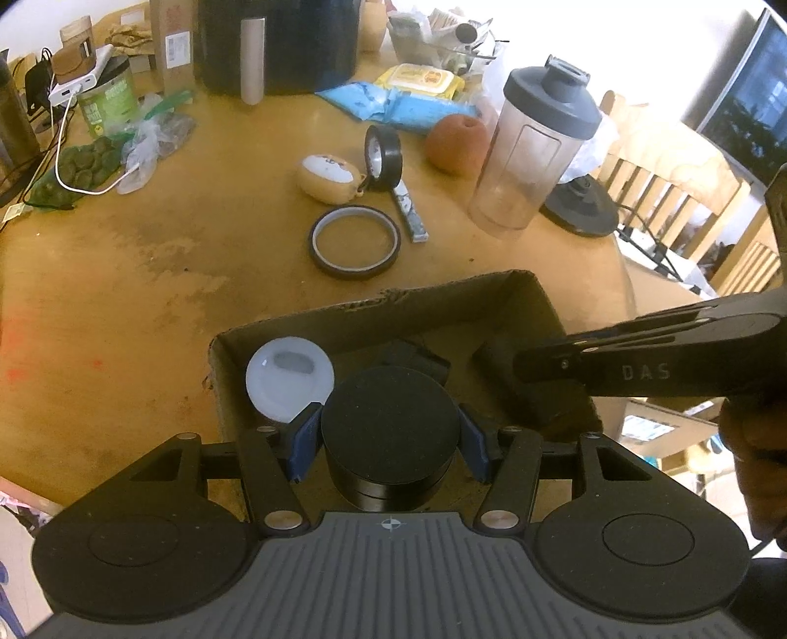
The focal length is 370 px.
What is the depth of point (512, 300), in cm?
28.6
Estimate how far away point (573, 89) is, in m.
0.214
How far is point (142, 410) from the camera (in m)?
0.241
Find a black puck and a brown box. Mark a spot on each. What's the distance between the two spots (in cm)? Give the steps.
Black puck: at (389, 424), depth: about 12.7 cm
Brown box: at (173, 54), depth: about 36.6 cm
Offset across the image: about 56.6 cm
Depth offset = 36.6 - 12.7 = 23.9 cm
Distance = sqrt(offset across the image^2 + depth offset^2) = sqrt(56.6^2 + 23.9^2) = 61.4 cm
